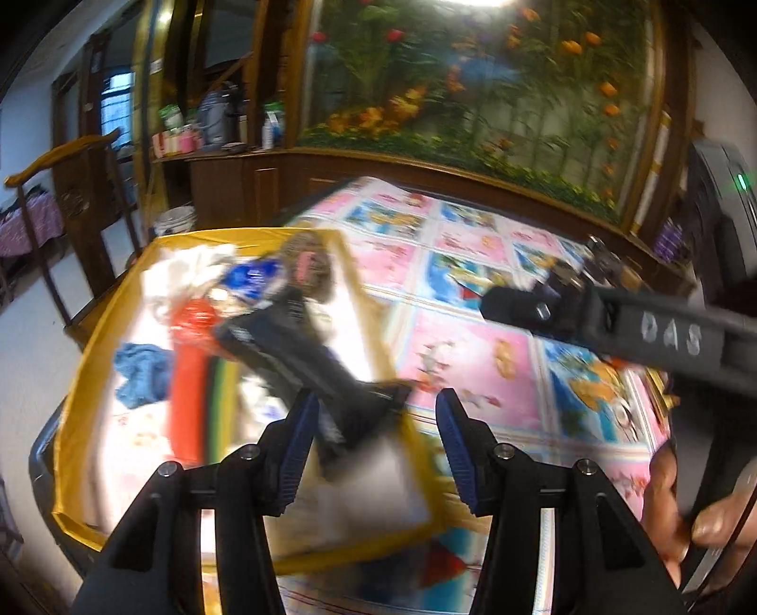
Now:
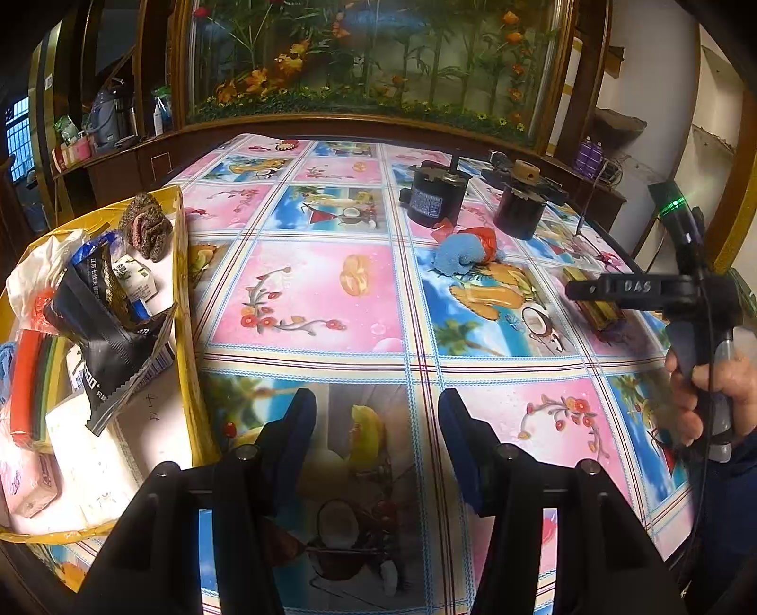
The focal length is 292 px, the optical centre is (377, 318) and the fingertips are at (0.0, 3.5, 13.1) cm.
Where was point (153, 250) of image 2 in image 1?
[319, 292]
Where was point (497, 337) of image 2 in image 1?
[596, 424]
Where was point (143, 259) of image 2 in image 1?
[314, 301]
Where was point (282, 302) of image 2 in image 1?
[451, 373]
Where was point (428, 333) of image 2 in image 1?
[555, 416]
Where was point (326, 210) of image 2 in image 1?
[471, 287]
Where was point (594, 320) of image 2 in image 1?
[660, 414]
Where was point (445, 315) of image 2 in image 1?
[566, 403]
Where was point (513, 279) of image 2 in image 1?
[609, 377]
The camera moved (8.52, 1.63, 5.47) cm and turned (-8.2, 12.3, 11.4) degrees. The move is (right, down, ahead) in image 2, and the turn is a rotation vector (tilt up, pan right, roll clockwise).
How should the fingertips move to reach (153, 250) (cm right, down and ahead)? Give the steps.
Match in image 1: (319, 292)
Lens distortion: too large to triangulate
Depth ≈ 20.7 cm
Right of the camera ≈ -20.9 cm
Down from the camera ≈ -6.3 cm
From the fingertips = (right, down, depth) − fingertips = (-20.9, -6.3, 20.7) − (0.0, 3.5, 13.1) = (-20.9, -9.8, 7.6) cm
If I closed now, would that point be between the fingertips? no
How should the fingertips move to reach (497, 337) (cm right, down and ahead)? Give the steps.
Match in image 1: (596, 424)
Lens distortion: too large to triangulate
Depth ≈ 20.4 cm
Right of the camera ≈ 8.9 cm
Down from the camera ≈ 1.4 cm
From the fingertips = (right, down, depth) − fingertips = (8.9, 1.4, 20.4) − (0.0, 3.5, 13.1) = (8.9, -2.1, 7.3) cm
If I closed now, would that point be between the fingertips? no
